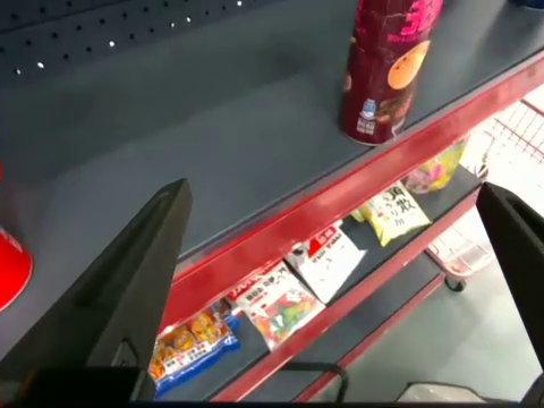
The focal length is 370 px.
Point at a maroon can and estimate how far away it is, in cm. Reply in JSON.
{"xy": [384, 68], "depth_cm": 30.7}
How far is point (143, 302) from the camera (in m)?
0.087
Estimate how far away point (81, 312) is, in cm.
7.4
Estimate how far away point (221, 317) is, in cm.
64.3
